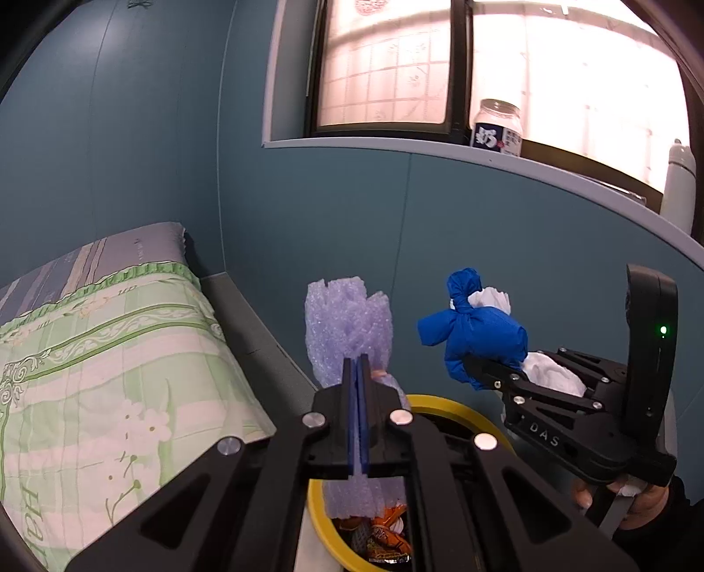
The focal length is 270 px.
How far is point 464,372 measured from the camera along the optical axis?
176 mm

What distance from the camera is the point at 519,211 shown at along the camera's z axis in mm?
305

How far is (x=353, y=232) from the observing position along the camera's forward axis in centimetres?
58.8

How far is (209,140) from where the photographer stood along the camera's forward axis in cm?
125.4

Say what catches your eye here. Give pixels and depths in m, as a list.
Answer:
- yellow-rimmed bin [445,407]: 0.344 m

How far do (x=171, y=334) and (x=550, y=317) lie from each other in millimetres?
649

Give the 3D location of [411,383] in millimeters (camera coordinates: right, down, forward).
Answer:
(134, 190, 580)

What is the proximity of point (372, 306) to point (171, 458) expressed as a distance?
33.5cm

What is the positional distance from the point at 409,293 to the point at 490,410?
0.28m

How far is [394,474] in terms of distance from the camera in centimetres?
6.7

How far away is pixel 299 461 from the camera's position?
0.199 feet

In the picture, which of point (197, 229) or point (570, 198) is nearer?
point (570, 198)

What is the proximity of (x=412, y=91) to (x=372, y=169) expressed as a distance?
29.9cm

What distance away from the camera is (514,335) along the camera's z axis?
0.472 feet

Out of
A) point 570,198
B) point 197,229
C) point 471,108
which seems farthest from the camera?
point 197,229

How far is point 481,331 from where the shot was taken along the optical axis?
154mm

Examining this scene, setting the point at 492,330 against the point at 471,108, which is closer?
the point at 492,330

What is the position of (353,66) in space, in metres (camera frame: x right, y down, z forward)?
(0.005, -0.738, 0.619)
